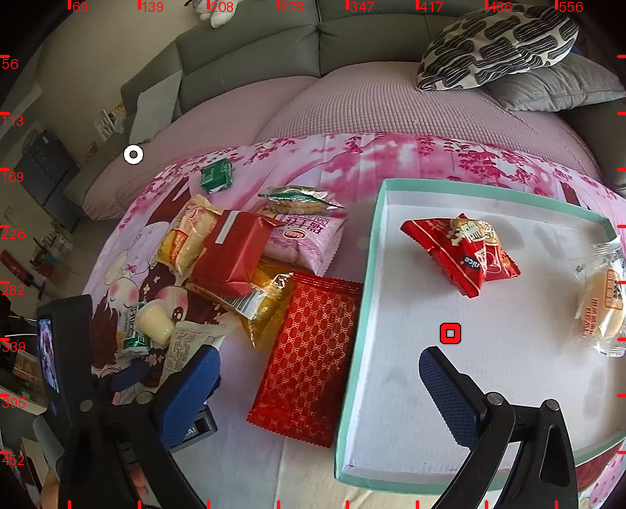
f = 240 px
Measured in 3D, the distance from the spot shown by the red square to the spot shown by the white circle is 53.2 in.
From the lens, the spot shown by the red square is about 5.9 in away.
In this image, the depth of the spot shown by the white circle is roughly 31.7 in.
